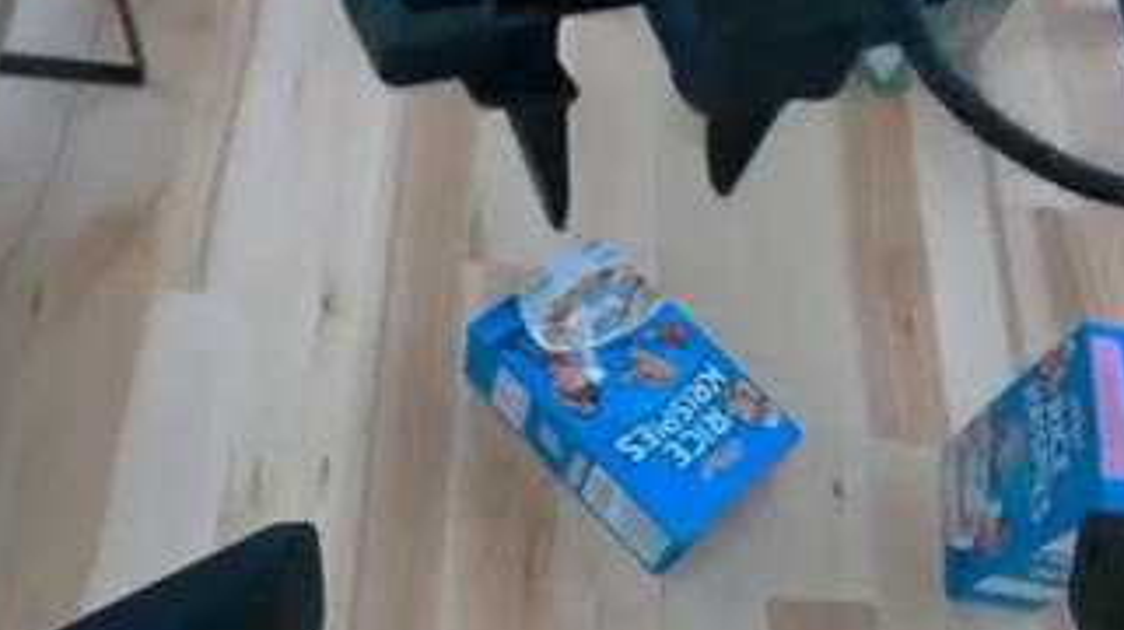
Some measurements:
[request] How wide does the blue cereal box located at (x=600, y=369) measure (cm)? No need to be exact. Just the number.
[reply] 8
[request] Need to know how long the blue cereal box located at (x=600, y=369) is before moving on. (in cm) No need to be exact. Just the number.
[reply] 12
